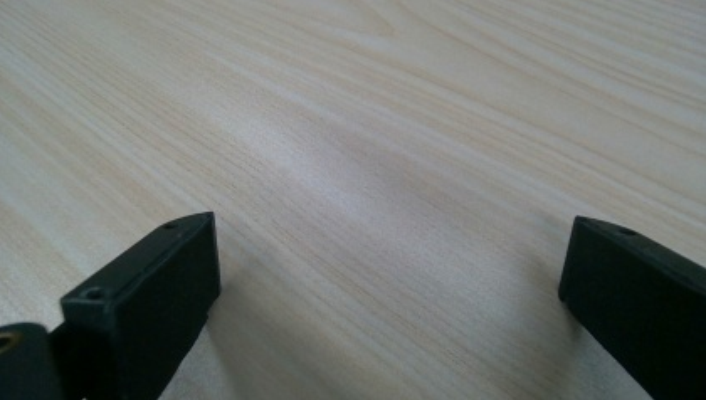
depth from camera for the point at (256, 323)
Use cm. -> 9.4 cm or so.
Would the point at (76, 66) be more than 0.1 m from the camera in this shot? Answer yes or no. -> yes
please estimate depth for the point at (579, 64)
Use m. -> Close to 0.134 m.
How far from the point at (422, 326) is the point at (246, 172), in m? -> approx 0.069 m
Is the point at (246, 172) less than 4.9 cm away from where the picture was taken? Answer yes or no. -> no
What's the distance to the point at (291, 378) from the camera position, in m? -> Close to 0.088 m.
